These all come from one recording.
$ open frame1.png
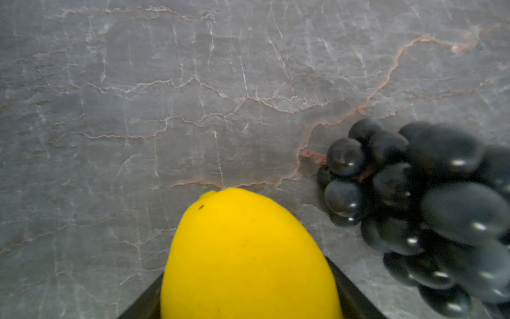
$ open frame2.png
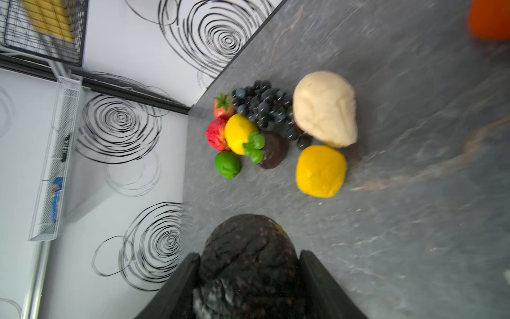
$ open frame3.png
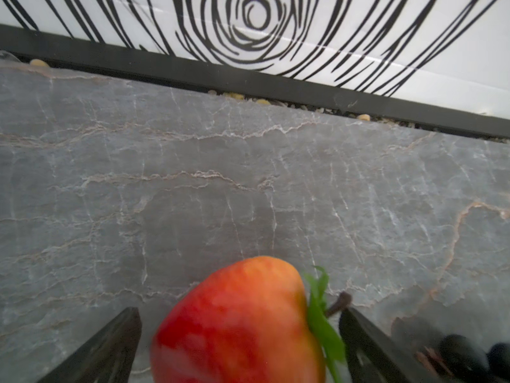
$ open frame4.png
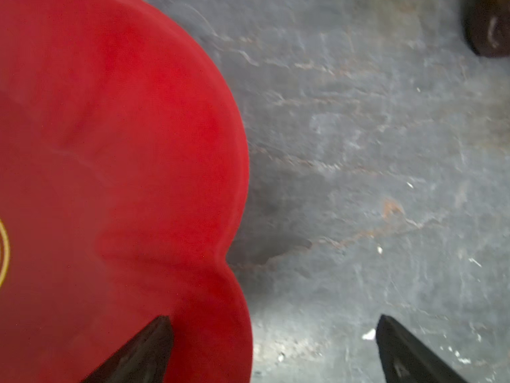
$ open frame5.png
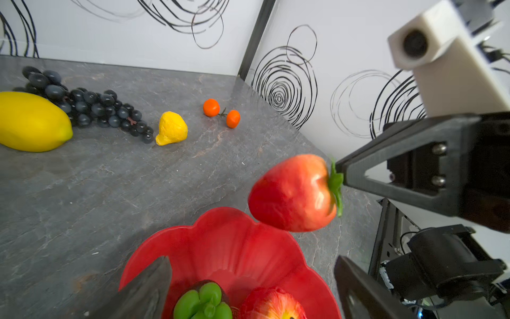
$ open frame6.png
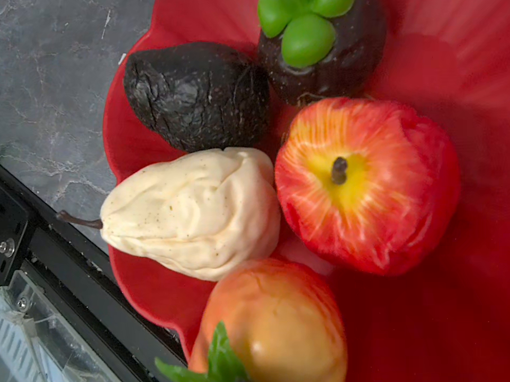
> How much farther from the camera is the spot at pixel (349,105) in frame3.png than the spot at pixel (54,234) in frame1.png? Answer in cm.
9.3
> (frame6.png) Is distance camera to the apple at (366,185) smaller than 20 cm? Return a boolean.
true
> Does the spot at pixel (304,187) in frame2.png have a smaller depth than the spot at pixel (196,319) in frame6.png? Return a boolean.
false
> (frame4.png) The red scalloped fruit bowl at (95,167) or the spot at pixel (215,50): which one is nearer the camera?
red scalloped fruit bowl at (95,167)
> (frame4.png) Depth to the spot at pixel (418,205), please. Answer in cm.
16.1
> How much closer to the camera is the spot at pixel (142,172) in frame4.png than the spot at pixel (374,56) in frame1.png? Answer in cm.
2.2
